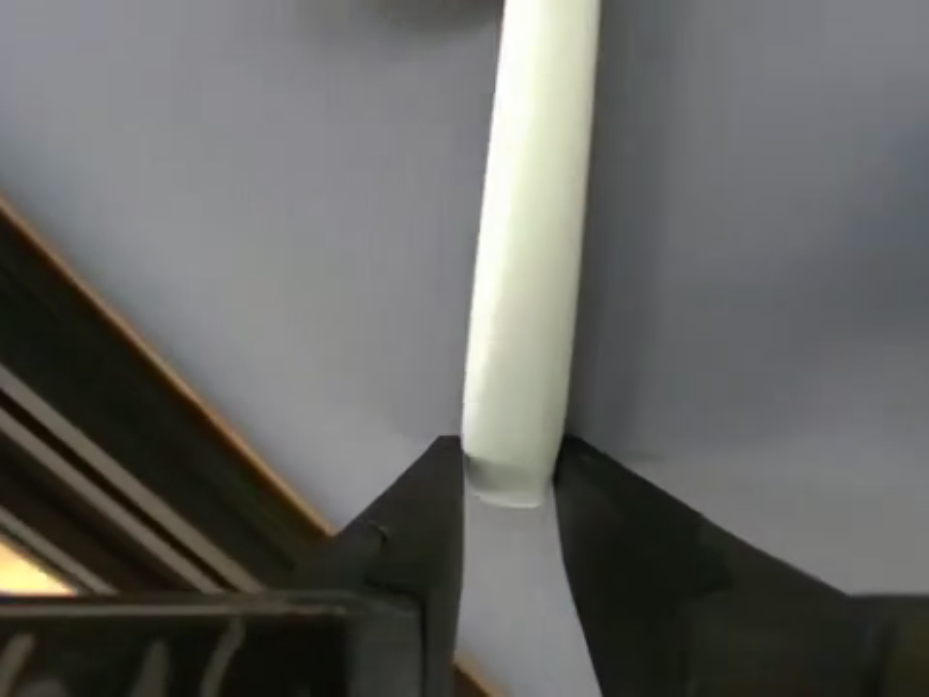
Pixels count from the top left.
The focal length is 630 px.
the pale-handled spoon distance from fingertips = 0.046 m
